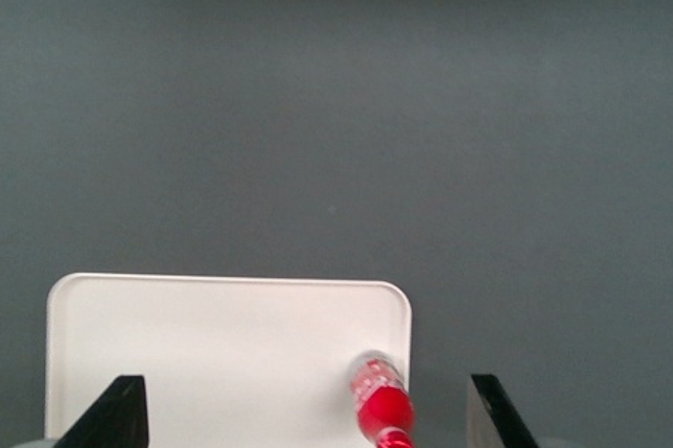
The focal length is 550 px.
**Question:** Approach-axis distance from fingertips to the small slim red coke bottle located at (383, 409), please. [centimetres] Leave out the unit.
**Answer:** 28.0

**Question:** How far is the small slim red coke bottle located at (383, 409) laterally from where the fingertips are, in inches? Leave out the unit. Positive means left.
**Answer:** -1.9

